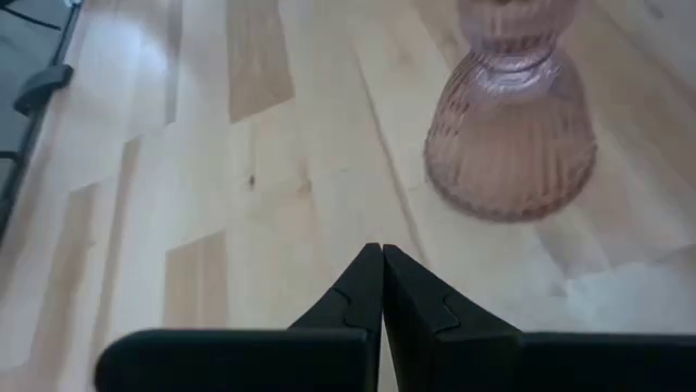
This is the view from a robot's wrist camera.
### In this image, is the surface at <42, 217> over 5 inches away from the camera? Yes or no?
yes

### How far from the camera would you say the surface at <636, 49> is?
6.2 inches

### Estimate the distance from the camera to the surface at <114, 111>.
10.7 inches

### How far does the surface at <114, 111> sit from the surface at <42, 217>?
3.6 inches

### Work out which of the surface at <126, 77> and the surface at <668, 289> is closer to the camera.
the surface at <668, 289>

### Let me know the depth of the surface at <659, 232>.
4.9 inches

